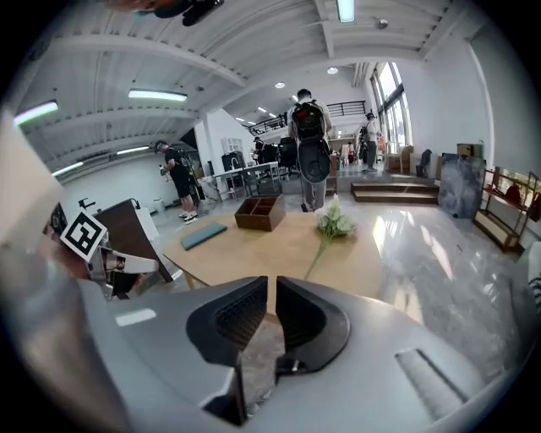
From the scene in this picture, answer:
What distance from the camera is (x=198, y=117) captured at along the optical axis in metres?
3.007

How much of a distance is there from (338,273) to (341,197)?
2.137m

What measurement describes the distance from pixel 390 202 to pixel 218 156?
4.323 meters

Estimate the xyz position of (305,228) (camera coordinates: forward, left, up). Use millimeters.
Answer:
(488, -123, -57)

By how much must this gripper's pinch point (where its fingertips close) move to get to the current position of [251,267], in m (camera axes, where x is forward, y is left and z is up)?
(0.234, 0.055, -0.097)

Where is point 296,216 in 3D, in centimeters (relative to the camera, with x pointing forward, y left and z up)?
(60.2, -10.7, -1.4)

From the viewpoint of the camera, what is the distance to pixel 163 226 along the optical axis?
2.409 m

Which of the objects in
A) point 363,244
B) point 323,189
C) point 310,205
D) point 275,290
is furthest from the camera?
point 310,205

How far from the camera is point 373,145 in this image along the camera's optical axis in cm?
260.3

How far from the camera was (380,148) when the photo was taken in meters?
3.194

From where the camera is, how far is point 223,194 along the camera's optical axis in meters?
3.533

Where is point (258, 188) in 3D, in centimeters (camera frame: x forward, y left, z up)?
(315.5, 38.8, 64.5)

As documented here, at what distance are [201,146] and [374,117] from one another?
510.4 centimetres

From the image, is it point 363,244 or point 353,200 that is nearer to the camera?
point 363,244

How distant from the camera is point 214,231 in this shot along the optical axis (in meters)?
0.579

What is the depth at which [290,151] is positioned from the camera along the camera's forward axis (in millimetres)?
3150

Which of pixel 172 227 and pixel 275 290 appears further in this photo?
pixel 172 227

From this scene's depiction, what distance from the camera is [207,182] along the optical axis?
341.7 cm

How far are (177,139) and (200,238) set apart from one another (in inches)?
213.99

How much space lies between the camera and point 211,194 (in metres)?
3.545

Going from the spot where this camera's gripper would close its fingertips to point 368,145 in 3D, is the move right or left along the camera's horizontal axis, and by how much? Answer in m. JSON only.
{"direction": "right", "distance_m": 2.469}

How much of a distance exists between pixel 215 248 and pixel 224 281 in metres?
0.192

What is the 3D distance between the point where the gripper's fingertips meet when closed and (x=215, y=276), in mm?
295

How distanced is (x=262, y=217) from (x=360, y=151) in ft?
13.082

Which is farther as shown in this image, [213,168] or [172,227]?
[213,168]

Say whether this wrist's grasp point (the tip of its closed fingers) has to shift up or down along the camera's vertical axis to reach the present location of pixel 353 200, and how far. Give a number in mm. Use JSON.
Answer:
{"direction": "up", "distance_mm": 280}

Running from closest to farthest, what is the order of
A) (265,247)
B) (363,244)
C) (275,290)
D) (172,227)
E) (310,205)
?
(275,290) < (363,244) < (265,247) < (310,205) < (172,227)
